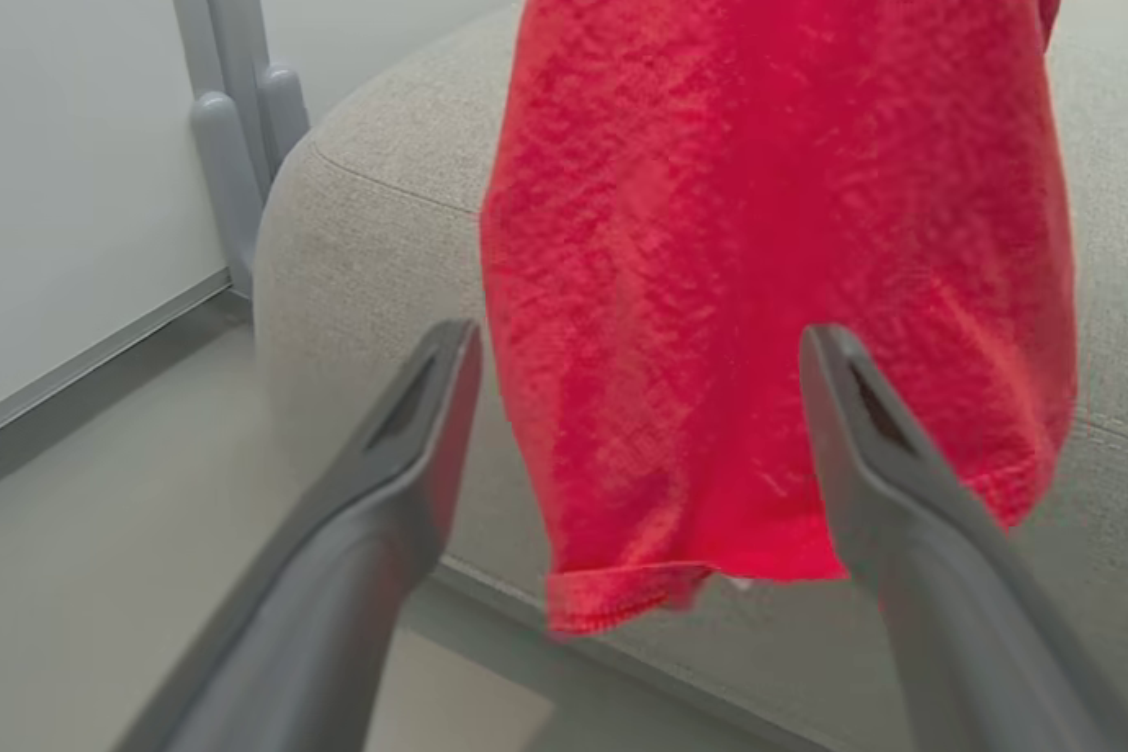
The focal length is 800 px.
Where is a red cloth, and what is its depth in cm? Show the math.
Pixel: (780, 164)
Endpoints: (494, 176), (1062, 194)
Apparent size = √((1062 - 494)² + (194 - 176)²) = 568 px
Physical size ≈ 14.1 cm
Depth = focal length · physical size / apparent size = 800 · 14.1 / 568 = 19.9 cm
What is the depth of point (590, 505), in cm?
22.8
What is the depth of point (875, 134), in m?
0.19
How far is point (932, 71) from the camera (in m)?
0.18
